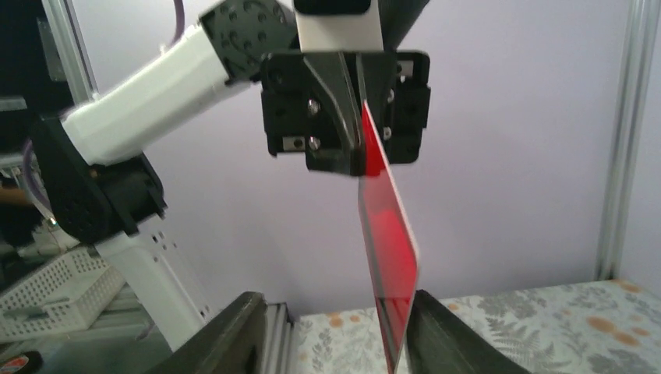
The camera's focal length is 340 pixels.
Find the depth of the point at (x=114, y=154). I need it in inches. A rough figure will do. Answer in JSON. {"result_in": 13}
Any idea how far the point at (x=110, y=297) is from the point at (x=433, y=68) in inches? A rough figure will do. Answer in JSON. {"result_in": 36}
Guess how far the point at (x=551, y=246) is from the lens. I need it in inches. A rough figure will do. Answer in JSON. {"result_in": 29}
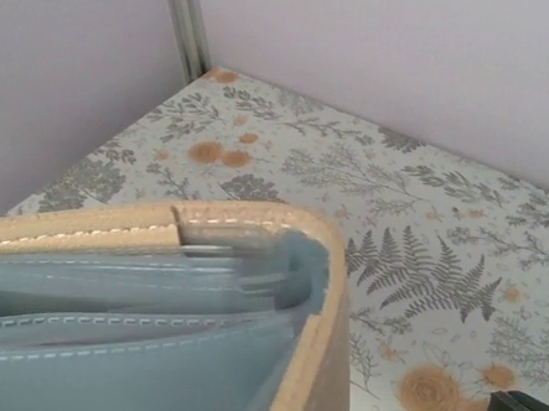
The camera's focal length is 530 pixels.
Find the depth of the point at (x=279, y=22). I need it in inches. A rough figure will do. Answer in JSON. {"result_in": 26}
Any idea how far the point at (x=492, y=140) is from the point at (x=279, y=22) in inches? A rough figure will do. Answer in JSON. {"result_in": 11}
Guess how far the point at (x=460, y=409) is from the lens. I need it in inches. A rough figure will do. Answer in JSON. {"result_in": 16}
